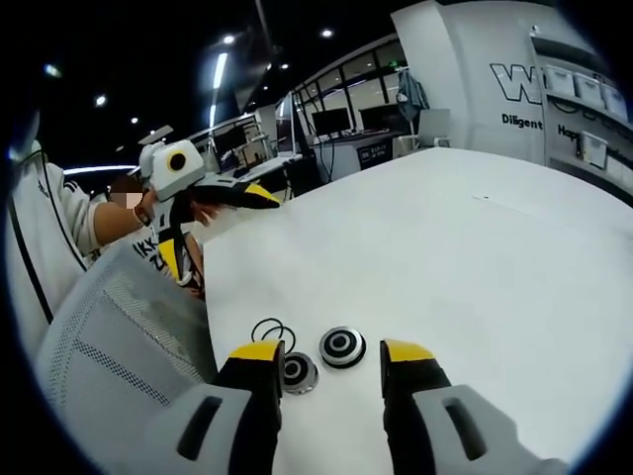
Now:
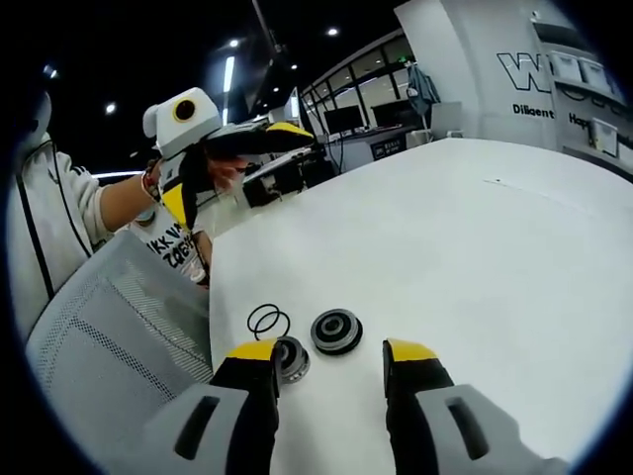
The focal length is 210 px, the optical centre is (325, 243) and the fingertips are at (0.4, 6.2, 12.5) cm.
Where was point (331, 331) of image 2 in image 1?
[339, 347]
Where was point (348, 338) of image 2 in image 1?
[354, 354]
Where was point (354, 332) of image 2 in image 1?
[359, 348]
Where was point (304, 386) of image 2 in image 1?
[313, 397]
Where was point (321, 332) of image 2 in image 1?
[330, 348]
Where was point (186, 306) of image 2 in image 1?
[184, 317]
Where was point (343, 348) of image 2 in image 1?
[350, 362]
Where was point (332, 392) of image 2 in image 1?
[341, 402]
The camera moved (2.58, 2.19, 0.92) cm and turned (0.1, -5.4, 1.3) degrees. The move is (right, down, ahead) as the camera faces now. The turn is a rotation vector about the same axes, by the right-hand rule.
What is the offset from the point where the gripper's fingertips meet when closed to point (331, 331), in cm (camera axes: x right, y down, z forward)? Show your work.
Match in image 1: (339, 347)
Lens distortion: small
Corrected for the turn = (339, 347) rotated by (-0.1, 5.4, -1.3) degrees = (361, 348)
Shift in x = 361 - 331 = 30 px
Pixels from centre = 361 - 325 = 36 px
Depth = (focal length * move right - pixels from centre * move ahead) / shift = (210 * 2.58 - 36 * 0.92) / 30 = (541.8 - 33.12) / 30 = 508.68 / 30 = 17.0 cm
Right of the camera: about 0.6 cm
Down from the camera: about 7.6 cm
Offset = (right, down, depth) - fingertips = (0.6, 7.6, 17.0) - (0.4, 6.2, 12.5) = (0.2, 1.4, 4.5) cm
Between the fingers? no
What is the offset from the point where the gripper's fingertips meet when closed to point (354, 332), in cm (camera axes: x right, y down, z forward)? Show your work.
Match in image 1: (359, 348)
Lens distortion: too large to triangulate
Depth: about 16.0 cm
Right of the camera: about 2.4 cm
Down from the camera: about 7.4 cm
Offset = (right, down, depth) - fingertips = (2.4, 7.4, 16.0) - (0.4, 6.2, 12.5) = (2.0, 1.2, 3.5) cm
Between the fingers? no
